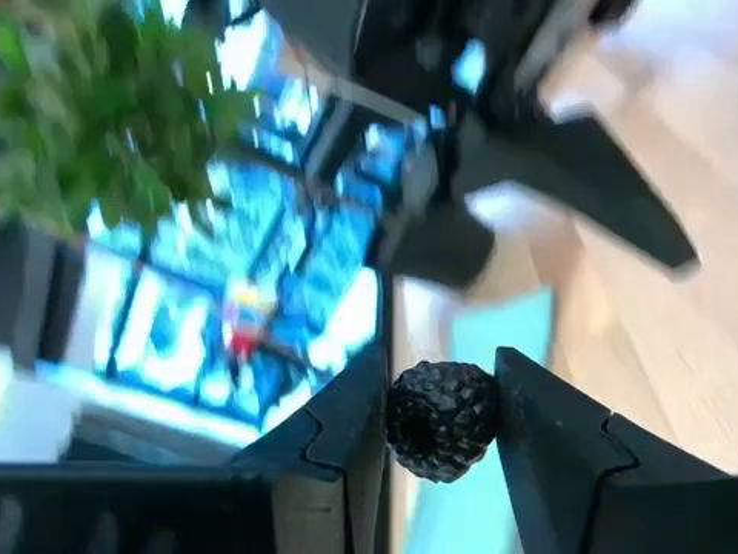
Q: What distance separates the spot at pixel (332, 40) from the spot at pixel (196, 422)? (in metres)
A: roughly 4.510 m
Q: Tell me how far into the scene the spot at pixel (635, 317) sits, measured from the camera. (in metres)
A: roughly 0.294 m
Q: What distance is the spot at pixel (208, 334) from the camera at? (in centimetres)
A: roughly 397.7 cm
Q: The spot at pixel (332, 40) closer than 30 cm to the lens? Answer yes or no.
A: yes
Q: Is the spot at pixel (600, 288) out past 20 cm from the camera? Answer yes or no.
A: yes
